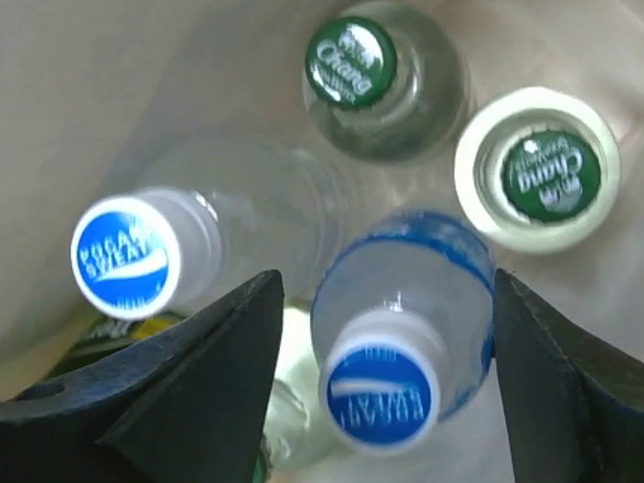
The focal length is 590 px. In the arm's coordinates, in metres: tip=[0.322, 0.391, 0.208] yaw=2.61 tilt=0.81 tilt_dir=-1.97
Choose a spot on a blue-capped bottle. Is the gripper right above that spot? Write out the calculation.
Blue-capped bottle: pixel (402, 304)
Spot straight below the gripper: (396, 271)
Error right in the image ~ 0.003 m
Error up in the image ~ -0.007 m
Image right, in the arm's axes = (cos(yaw), sin(yaw)) = (cos(2.61), sin(2.61)) = (-0.862, 0.507)
Image up, in the arm's axes = (-sin(yaw), cos(yaw)) = (-0.507, -0.862)
Move = error right * image right + error up * image up = 0.003 * (-0.862, 0.507) + (-0.007) * (-0.507, -0.862) = (0.001, 0.008) m
Goal = tip + move = (0.322, 0.391) + (0.001, 0.008) = (0.323, 0.399) m
Distance to move = sqrt(0.001**2 + 0.008**2) = 0.008 m
Lined up (within 0.02 m)? 0.008 < 0.02, so yes
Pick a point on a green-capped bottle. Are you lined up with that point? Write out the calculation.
Green-capped bottle: pixel (385, 72)
Spot straight below the gripper: (396, 271)
Error right in the image ~ -0.004 m
Error up in the image ~ 0.056 m
Image right, in the arm's axes = (cos(yaw), sin(yaw)) = (cos(2.61), sin(2.61)) = (-0.862, 0.507)
Image up, in the arm's axes = (-sin(yaw), cos(yaw)) = (-0.507, -0.862)
Move = error right * image right + error up * image up = -0.004 * (-0.862, 0.507) + 0.056 * (-0.507, -0.862) = (-0.025, -0.050) m
Goal = tip + move = (0.322, 0.391) + (-0.025, -0.050) = (0.297, 0.341) m
Distance to move = sqrt((-0.025)**2 + (-0.050)**2) = 0.056 m
Lined up (within 0.02 m)? 0.056 >= 0.02, so no
